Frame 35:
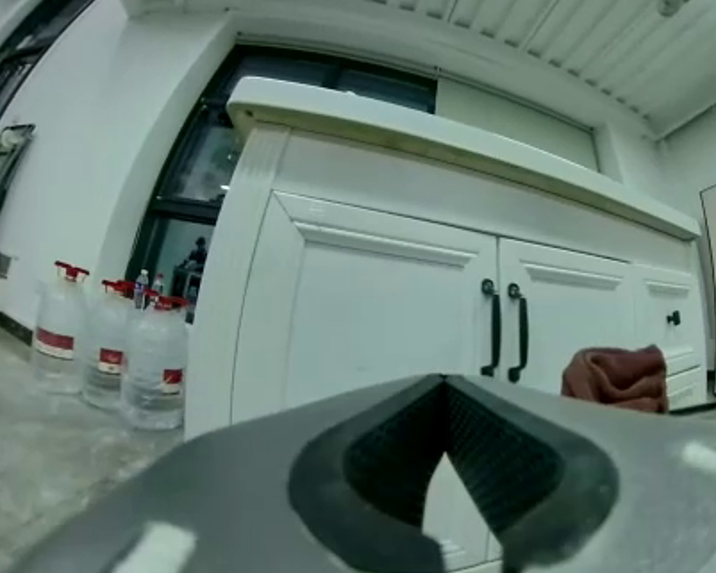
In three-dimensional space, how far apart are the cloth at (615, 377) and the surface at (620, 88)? 3.2 metres
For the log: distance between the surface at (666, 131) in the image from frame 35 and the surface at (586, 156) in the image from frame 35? 1.2 metres
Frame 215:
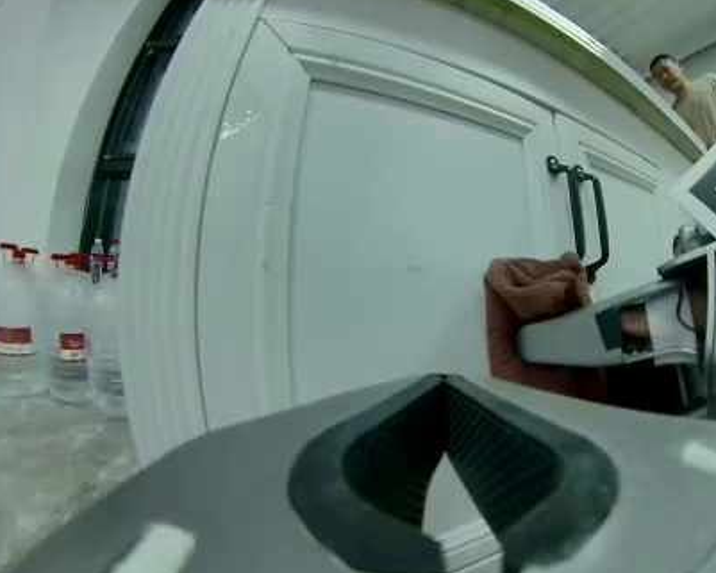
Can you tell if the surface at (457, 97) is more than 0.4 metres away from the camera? no
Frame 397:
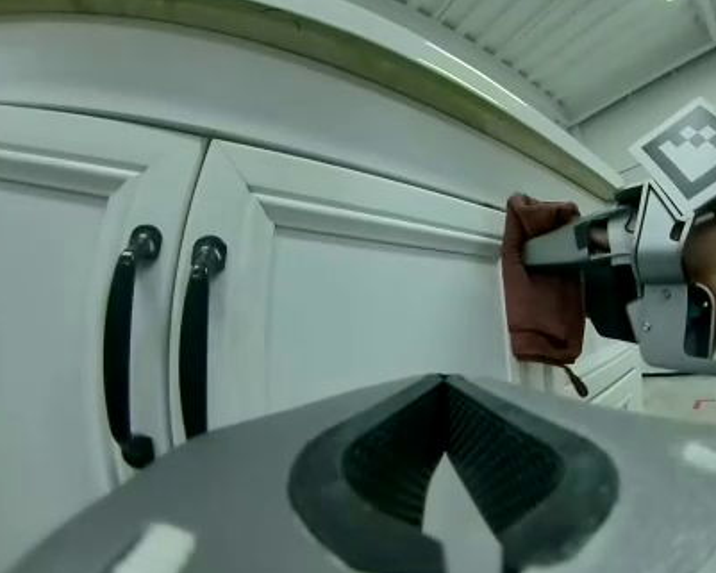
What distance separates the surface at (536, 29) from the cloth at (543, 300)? 2.7 metres
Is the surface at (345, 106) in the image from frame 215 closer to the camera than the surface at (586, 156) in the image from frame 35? yes
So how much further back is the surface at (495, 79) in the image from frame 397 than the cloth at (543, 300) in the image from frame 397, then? 1.5 metres
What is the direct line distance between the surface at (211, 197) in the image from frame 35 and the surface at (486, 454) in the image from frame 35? 2.0 metres
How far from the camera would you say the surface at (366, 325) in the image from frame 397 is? 0.2 metres
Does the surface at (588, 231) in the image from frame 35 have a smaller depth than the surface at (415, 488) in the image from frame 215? no
